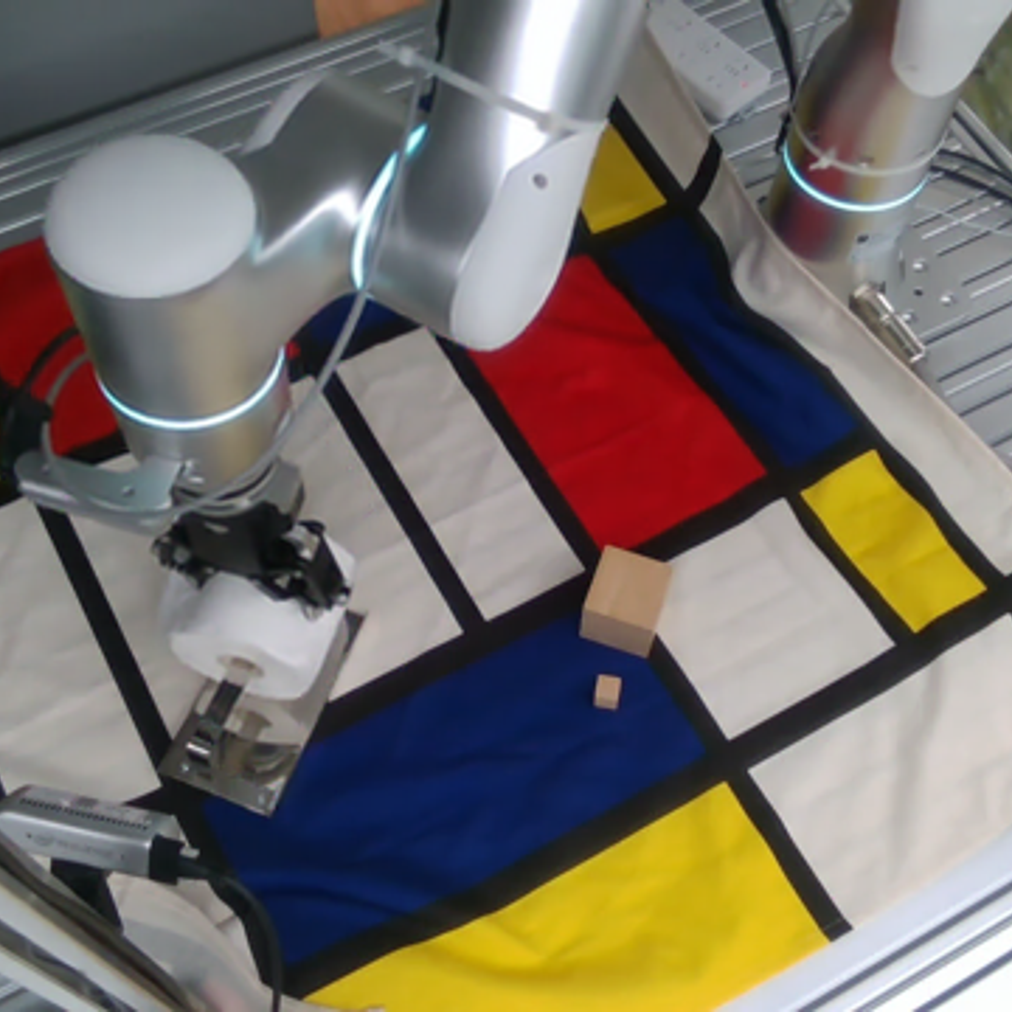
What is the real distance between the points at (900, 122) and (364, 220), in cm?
52.6
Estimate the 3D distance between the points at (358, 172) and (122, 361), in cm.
14.9
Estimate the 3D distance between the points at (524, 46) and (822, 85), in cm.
48.0
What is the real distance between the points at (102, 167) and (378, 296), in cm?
16.4
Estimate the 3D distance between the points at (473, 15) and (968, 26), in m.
0.461
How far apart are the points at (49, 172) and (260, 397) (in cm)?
17.5
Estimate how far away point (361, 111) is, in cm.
66.0
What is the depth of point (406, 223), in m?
0.643
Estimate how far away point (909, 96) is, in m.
0.970
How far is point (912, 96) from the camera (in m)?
0.970
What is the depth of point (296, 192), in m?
0.620
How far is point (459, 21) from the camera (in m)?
0.623
